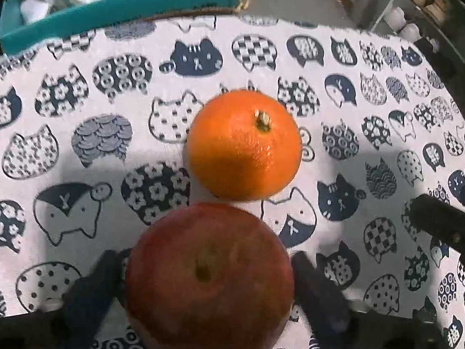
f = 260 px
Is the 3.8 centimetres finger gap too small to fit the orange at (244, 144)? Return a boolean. true
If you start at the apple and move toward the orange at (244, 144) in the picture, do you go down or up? up
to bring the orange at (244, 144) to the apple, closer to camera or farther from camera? closer
